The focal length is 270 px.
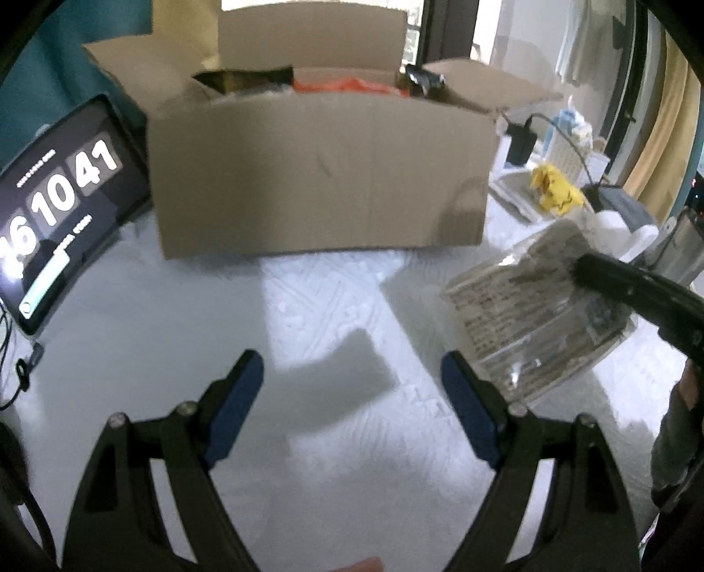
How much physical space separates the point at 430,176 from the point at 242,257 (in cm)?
16.4

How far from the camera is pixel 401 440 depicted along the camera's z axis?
0.454ft

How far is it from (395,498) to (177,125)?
0.262 meters

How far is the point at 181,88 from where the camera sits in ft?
0.555

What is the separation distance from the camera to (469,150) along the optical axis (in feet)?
0.574

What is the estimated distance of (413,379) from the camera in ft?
0.536

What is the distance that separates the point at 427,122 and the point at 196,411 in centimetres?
20.5

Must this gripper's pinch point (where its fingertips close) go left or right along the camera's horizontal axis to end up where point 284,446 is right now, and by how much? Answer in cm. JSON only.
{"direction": "left", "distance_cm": 3.7}

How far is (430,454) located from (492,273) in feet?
0.378

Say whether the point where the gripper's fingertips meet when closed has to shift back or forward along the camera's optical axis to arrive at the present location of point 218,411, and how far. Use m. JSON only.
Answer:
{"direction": "back", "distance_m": 0.060}

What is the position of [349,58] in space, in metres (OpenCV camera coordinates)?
(0.000, -0.320, 0.285)

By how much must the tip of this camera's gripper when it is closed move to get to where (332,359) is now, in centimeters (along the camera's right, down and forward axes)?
(-1.1, 1.4, 3.9)

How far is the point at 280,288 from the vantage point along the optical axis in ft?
0.658

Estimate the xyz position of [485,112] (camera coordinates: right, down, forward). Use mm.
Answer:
(121, -152, 182)

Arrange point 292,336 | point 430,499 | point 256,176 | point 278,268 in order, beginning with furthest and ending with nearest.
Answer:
point 278,268
point 292,336
point 256,176
point 430,499

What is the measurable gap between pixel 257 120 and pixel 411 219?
0.424ft

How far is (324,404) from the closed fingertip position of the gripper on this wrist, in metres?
0.045

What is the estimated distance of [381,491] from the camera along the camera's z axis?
0.118m

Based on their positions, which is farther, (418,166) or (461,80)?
(461,80)

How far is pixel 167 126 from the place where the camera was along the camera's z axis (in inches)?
4.83

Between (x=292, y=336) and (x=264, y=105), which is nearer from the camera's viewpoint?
(x=264, y=105)

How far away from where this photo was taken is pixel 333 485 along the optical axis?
119 millimetres

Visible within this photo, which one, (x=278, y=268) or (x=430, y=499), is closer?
(x=430, y=499)

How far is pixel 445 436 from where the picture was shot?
14.0cm

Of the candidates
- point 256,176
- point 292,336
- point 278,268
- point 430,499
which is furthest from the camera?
point 278,268

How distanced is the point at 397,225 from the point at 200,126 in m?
0.155

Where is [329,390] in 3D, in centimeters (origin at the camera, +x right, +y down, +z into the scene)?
(-1.3, 6.6, 15.6)
